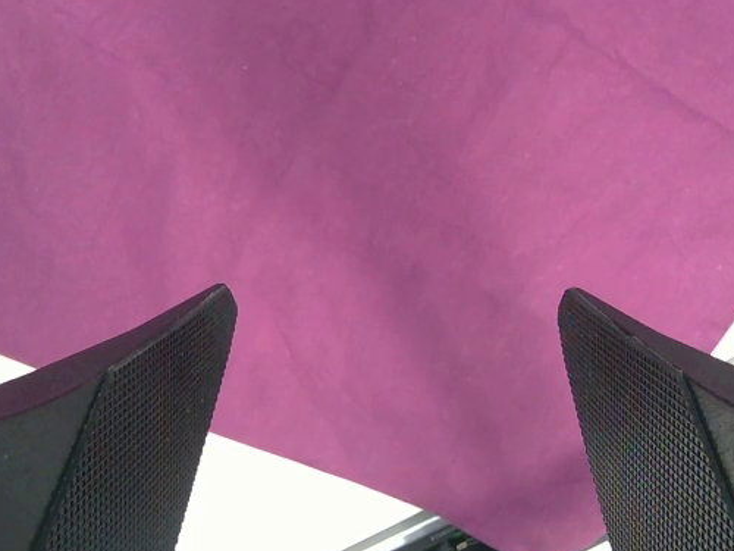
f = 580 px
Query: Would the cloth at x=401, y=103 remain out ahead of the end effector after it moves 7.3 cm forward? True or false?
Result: True
